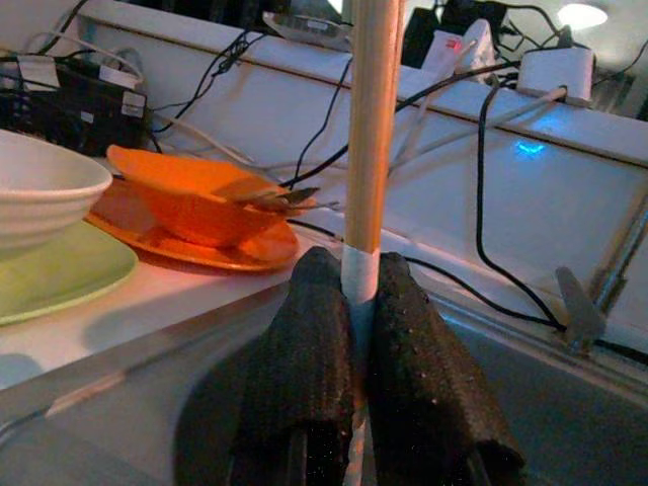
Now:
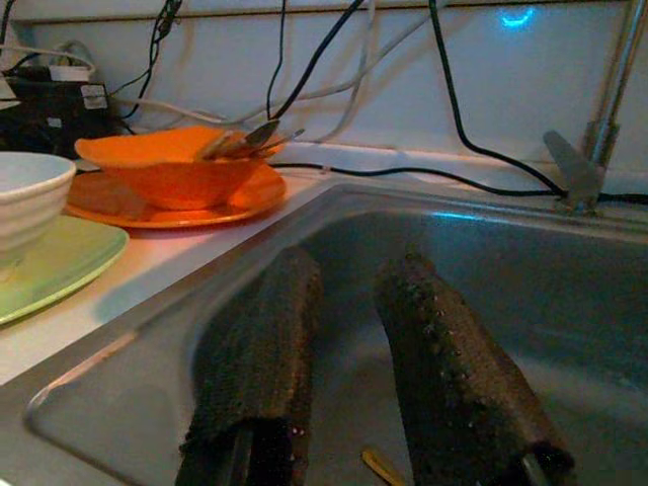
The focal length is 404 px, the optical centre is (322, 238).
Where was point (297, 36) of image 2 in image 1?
[345, 110]
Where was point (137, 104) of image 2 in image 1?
[171, 123]
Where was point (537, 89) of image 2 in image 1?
[556, 223]
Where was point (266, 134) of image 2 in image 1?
[303, 196]
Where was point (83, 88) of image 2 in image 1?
[126, 94]
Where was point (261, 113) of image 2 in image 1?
[290, 168]
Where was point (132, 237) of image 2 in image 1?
[140, 260]
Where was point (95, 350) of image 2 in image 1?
[80, 384]
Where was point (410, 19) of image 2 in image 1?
[455, 127]
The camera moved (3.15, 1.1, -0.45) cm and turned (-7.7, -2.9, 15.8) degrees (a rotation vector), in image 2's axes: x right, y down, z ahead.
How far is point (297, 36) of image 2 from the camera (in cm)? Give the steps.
Match in image 1: (345, 110)
Lens distortion: small
With the camera's turn undone = (345, 110) rotated by (7.7, 2.9, -15.8) degrees = (322, 43)
Shift in x = 322 - 297 = 25 px
Pixels from centre = 322 - 322 = 0 px
Depth = (focal length * move right - pixels from centre * move ahead) / shift = (404 * 3.15 - 0 * (-0.45)) / 25 = (1272.6 - 0) / 25 = 1272.6 / 25 = 50.9 cm
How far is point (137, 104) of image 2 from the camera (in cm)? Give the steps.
Match in image 1: (171, 123)
Lens distortion: small
With the camera's turn undone = (171, 123) rotated by (7.7, 2.9, -15.8) degrees = (155, 110)
Shift in x = 155 - 137 = 18 px
Pixels from centre = 155 - 322 = -167 px
Depth = (focal length * move right - pixels from centre * move ahead) / shift = (404 * 3.15 - (-167) * (-0.45)) / 18 = (1272.6 - 75.15) / 18 = 1197.45 / 18 = 66.5 cm
